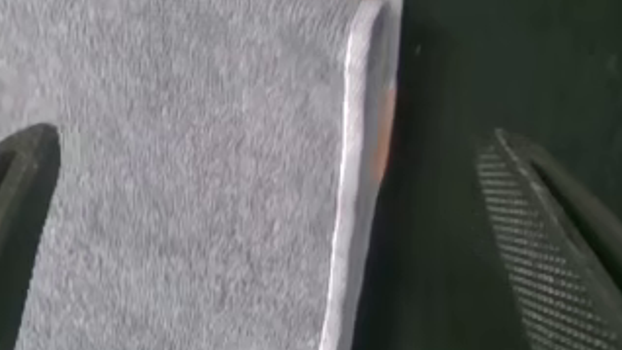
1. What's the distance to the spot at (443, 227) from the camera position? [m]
0.204
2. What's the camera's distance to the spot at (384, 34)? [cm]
19.8
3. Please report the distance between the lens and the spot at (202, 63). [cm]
21.0
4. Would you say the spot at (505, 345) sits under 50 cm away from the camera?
Yes
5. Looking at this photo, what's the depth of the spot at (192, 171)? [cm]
21.4
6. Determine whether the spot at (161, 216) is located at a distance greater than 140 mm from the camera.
Yes
